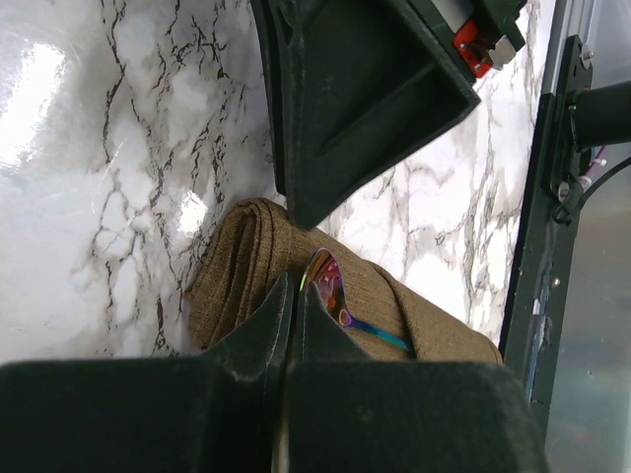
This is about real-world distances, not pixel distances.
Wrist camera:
point [140, 153] to point [587, 118] straight line: 448 millimetres.
straight-line distance point [434, 82] to point [254, 264]: 90 millimetres.
estimated depth of point [434, 82]: 122 millimetres.
point [587, 118] vs point [140, 153] closest: Point [140, 153].
camera-to-point [254, 264] distance: 150 millimetres.
point [133, 135] ↔ point [440, 371] distance: 148 millimetres.
depth at point [440, 371]: 33 millimetres.
estimated depth of point [133, 135]: 146 millimetres.
